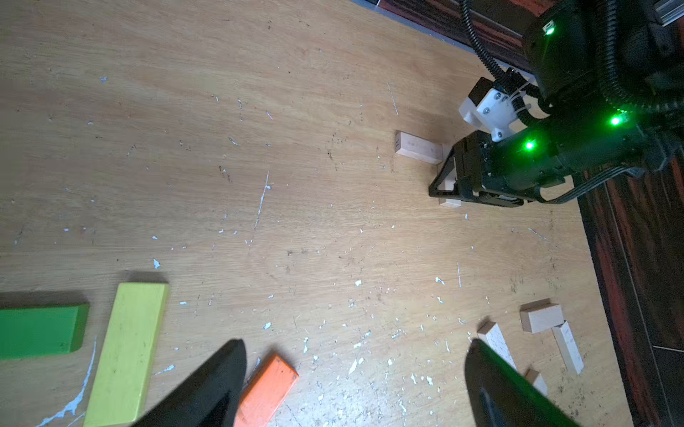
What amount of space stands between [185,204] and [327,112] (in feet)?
0.619

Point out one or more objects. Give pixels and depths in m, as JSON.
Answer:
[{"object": "orange block", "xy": [267, 391], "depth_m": 0.207}, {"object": "tabletop", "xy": [259, 111], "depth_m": 0.268}]

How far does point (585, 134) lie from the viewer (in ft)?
0.582

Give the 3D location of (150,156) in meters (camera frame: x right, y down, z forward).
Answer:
(-0.181, -0.051, 0.217)

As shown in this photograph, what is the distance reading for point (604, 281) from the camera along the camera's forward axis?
0.527 metres

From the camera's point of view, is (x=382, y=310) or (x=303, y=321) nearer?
(x=303, y=321)

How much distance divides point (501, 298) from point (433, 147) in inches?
9.47

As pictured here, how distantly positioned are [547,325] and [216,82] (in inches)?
22.17

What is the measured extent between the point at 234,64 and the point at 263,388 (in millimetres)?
309

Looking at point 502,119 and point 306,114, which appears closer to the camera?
point 502,119

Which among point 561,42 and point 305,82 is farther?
point 305,82

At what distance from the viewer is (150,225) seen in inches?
8.13

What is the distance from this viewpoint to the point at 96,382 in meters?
0.166

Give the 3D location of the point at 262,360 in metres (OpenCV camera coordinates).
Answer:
(-0.081, 0.126, 0.221)

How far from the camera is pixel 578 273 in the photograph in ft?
1.585

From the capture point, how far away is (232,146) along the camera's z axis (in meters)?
0.248

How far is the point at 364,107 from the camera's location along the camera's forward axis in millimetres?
334

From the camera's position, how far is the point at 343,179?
29.6 centimetres
